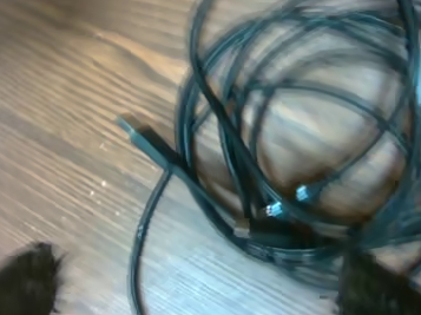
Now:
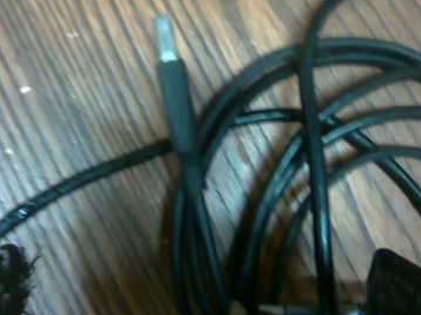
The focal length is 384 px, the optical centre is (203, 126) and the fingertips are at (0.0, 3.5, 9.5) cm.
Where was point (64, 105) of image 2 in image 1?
[122, 178]
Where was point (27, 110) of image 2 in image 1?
[110, 191]
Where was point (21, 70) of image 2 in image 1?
[96, 176]
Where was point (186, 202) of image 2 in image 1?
[189, 186]
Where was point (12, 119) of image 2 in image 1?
[108, 199]
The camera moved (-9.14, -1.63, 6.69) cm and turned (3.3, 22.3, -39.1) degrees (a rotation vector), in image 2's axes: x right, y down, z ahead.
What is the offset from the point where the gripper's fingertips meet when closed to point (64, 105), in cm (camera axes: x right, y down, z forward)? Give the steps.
Match in image 1: (122, 178)
Lens distortion: small
With the camera's turn undone = (122, 178) rotated by (-3.3, -22.3, 39.1) degrees = (-74, 80)
Parallax in x = -74 - 64 = -138 px
Pixels from centre = -74 - 203 = -277 px
Depth = (focal length × move right - pixels from centre × move ahead) / parallax = (384 × (-9.14) - (-277) × 6.69) / (-138) = (-3509.76 - (-1853.13)) / (-138) = -1656.63 / (-138) = 12.0 cm
Right of the camera = (x - centre x) × depth / focal length = (64 - 203) × 12.0 / 384 = -4.3 cm
Down from the camera = (y - centre y) × depth / focal length = (105 - 126) × 12.0 / 384 = -0.7 cm
Offset = (right, down, depth) - fingertips = (-4.3, -0.7, 12.0) - (0.0, 3.5, 9.5) = (-4.3, -4.2, 2.5) cm
Would closing now pinch that exact spot? no
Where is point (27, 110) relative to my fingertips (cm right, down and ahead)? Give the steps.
Match in image 1: (110, 191)
Lens distortion: small
With the camera's turn undone = (110, 191) rotated by (-3.3, -22.3, 39.1) degrees = (-99, 82)
Parallax in x = -99 - 27 = -126 px
Pixels from centre = -99 - 203 = -302 px
Depth = (focal length × move right - pixels from centre × move ahead) / parallax = (384 × (-9.14) - (-302) × 6.69) / (-126) = (-3509.76 - (-2020.38)) / (-126) = -1489.38 / (-126) = 11.8 cm
Right of the camera = (x - centre x) × depth / focal length = (27 - 203) × 11.8 / 384 = -5.4 cm
Down from the camera = (y - centre y) × depth / focal length = (110 - 126) × 11.8 / 384 = -0.5 cm
Offset = (right, down, depth) - fingertips = (-5.4, -0.5, 11.8) - (0.0, 3.5, 9.5) = (-5.4, -4.0, 2.3) cm
Would closing now pinch that exact spot? no
